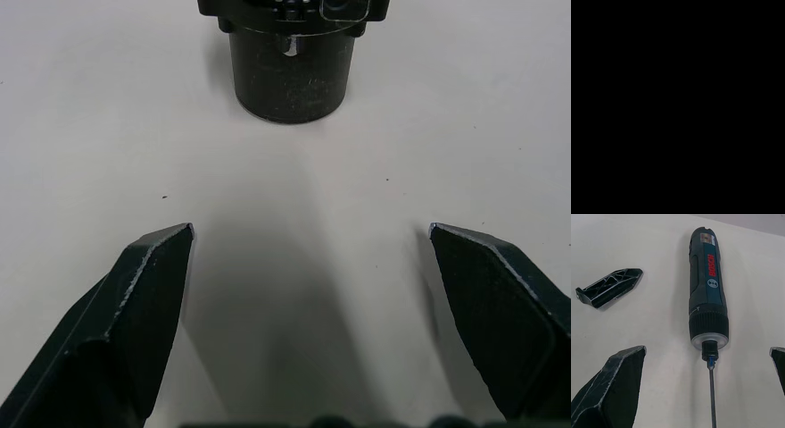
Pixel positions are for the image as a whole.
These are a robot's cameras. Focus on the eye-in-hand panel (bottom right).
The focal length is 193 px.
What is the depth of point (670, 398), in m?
0.150
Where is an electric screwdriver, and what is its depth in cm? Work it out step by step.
Location: (708, 292)
Endpoints: (689, 333), (728, 333)
Apparent span = 728 − 689 = 39 px
True span ≈ 3.3 cm
Distance = focal length × true span / apparent span = 193 × 3.3 / 39 = 16.3 cm
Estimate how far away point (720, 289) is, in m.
0.182
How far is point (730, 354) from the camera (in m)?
0.175
